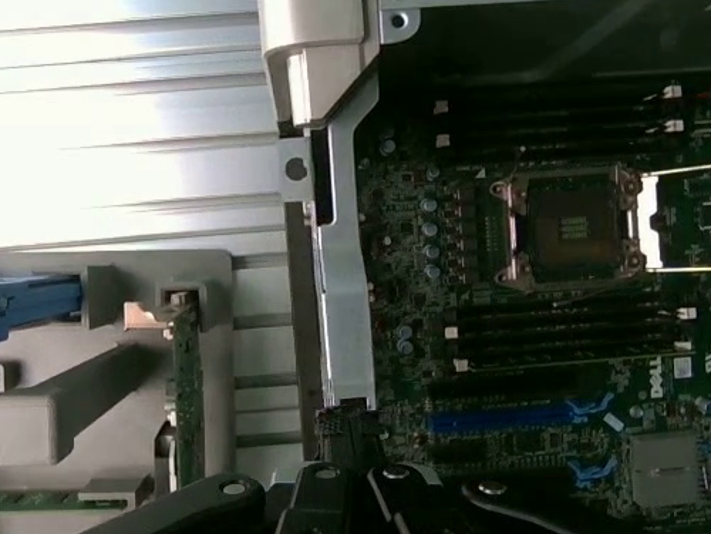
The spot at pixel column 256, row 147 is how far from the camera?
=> 36.3 cm.
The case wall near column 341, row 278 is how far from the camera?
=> 20.6 cm.
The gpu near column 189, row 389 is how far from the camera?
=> 30.6 cm.
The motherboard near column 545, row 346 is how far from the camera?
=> 36.1 cm.
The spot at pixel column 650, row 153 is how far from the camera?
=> 36.5 cm.
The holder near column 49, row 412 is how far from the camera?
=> 21.8 cm.
